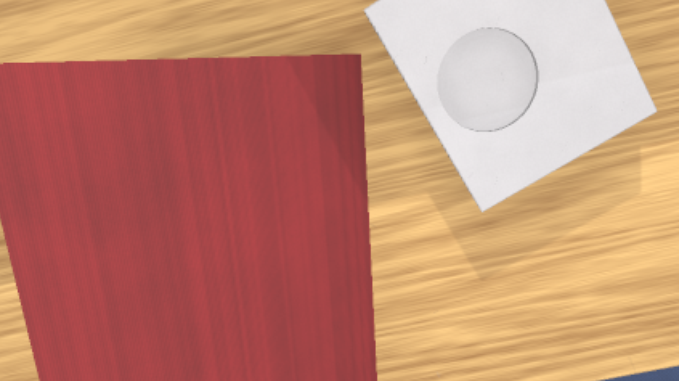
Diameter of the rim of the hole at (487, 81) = 0.04 m
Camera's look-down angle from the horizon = 76°
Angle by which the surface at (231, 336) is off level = 49°
